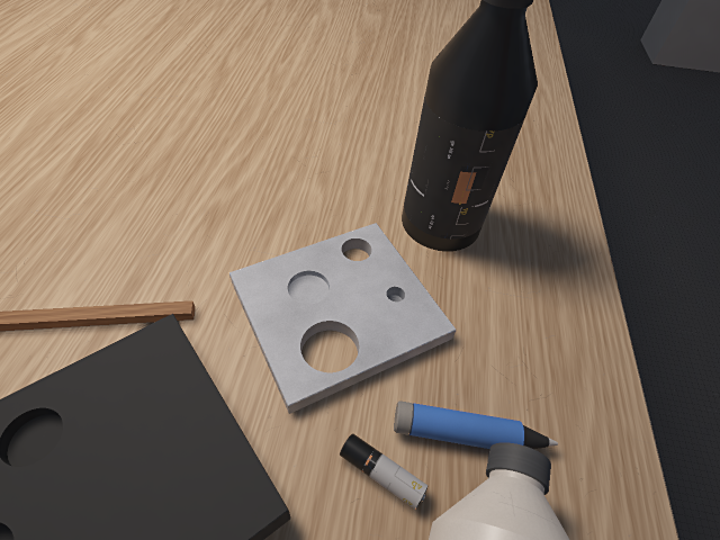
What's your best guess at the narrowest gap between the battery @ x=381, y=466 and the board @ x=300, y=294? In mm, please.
Approx. 30 millimetres

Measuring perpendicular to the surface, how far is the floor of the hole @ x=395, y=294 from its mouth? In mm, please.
Approx. 10 millimetres

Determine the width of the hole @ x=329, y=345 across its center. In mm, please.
Approx. 38 millimetres

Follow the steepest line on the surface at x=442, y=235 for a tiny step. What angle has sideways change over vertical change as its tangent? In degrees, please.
Approx. 1°

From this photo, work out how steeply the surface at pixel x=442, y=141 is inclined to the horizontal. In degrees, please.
Approx. 90°

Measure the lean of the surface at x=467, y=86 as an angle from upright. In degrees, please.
Approx. 29°

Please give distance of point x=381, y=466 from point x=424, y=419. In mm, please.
Approx. 36 millimetres

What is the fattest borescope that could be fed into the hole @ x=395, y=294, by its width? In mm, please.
Approx. 14 millimetres

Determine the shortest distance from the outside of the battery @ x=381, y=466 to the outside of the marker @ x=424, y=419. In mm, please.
Approx. 15 millimetres

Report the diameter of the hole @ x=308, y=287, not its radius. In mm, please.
Approx. 30 millimetres

